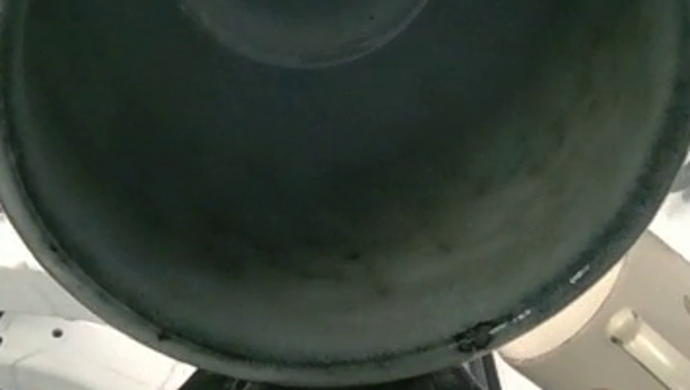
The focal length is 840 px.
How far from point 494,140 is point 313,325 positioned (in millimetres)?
35

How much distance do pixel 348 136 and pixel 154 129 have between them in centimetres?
2.8

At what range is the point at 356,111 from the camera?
0.12 meters

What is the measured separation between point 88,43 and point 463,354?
59 mm

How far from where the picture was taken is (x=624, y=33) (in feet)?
0.32

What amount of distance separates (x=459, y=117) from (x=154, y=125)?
0.137 ft

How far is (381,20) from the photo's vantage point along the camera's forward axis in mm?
119

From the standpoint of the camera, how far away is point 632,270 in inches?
15.82

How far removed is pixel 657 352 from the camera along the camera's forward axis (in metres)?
0.38

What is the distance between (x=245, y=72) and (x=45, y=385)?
1.497 feet

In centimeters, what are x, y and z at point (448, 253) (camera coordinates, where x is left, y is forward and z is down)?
(-1.4, 11.1, 0.8)

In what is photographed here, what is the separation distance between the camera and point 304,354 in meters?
0.10

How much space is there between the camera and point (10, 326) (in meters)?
0.51

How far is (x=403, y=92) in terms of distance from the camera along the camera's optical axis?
0.12 meters

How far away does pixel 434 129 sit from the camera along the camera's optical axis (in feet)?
0.39

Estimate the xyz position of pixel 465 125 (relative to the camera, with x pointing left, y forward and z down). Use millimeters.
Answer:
(-17, 118, -10)

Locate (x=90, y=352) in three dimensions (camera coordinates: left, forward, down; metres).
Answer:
(0.156, 0.510, 0.097)

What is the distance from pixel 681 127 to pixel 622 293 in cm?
32.4
